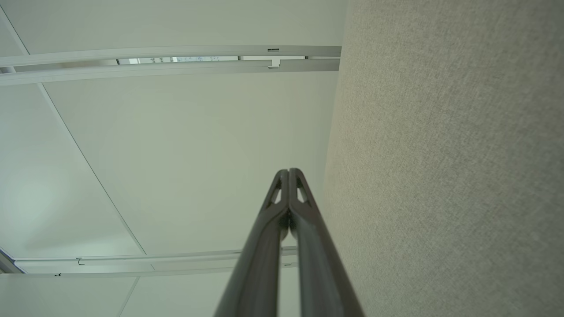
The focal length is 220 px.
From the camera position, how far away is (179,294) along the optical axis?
1.120 meters

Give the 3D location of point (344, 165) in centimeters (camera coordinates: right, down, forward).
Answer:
(10.8, 1.5, 36.8)

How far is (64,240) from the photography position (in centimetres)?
106.3

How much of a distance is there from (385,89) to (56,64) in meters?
0.944

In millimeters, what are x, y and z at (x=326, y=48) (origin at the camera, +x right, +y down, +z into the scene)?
(144, -341, 678)

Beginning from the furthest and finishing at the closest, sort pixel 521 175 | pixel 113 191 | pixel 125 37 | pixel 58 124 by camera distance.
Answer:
pixel 113 191 → pixel 58 124 → pixel 125 37 → pixel 521 175

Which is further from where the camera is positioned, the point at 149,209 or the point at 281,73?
the point at 149,209

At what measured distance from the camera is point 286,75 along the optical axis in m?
0.714

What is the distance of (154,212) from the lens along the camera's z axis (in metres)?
1.006

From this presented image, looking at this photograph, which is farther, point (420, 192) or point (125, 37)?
point (125, 37)

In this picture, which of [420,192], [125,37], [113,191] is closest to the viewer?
[420,192]

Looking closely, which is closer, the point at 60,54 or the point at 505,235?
the point at 505,235

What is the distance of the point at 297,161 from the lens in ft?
2.962

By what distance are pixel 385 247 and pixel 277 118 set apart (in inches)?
24.16

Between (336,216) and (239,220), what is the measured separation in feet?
2.448

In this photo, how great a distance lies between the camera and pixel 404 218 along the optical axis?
0.697ft

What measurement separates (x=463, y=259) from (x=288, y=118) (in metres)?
0.690

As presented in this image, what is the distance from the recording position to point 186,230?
108.6cm

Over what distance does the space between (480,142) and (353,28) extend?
0.865 feet

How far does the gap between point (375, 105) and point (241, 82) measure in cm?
55.3

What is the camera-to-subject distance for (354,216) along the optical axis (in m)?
0.331

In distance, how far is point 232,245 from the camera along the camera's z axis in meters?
1.190

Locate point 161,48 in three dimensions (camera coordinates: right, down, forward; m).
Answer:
(-0.358, -0.327, 0.641)
